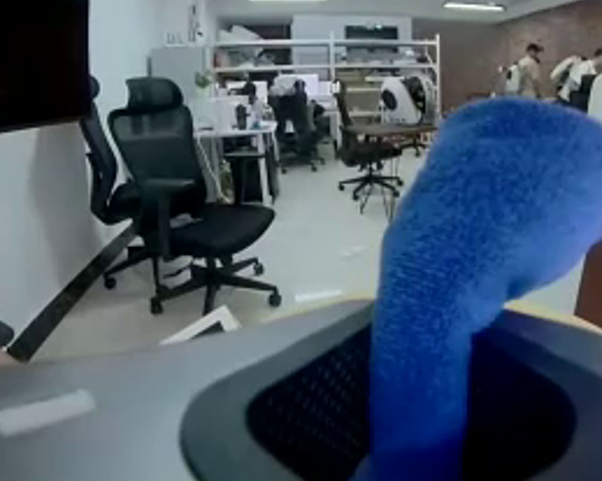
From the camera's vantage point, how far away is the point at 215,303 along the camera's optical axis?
74.61 inches

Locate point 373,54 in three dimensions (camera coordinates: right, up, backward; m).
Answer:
(0.827, 2.367, -4.049)

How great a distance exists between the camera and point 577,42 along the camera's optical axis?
10.358 feet

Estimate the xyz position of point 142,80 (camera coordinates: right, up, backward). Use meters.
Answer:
(-0.795, 0.704, -1.606)

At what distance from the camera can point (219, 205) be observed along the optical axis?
1964mm

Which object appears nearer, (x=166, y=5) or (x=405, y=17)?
(x=166, y=5)

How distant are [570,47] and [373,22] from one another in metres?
2.87

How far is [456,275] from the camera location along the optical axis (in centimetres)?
7.6

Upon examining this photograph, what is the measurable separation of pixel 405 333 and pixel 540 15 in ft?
19.30

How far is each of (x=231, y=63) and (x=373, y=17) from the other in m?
1.96

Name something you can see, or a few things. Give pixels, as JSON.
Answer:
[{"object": "blue cloth", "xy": [477, 224]}]

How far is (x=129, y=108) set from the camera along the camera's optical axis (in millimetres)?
1587

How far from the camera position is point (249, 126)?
2.64 m

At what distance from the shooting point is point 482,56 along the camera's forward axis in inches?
162.37

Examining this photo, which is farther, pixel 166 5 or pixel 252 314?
pixel 166 5

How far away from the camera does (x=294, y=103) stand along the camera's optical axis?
12.879 feet

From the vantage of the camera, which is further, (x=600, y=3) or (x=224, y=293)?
(x=600, y=3)

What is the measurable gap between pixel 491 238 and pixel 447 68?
16.924 ft
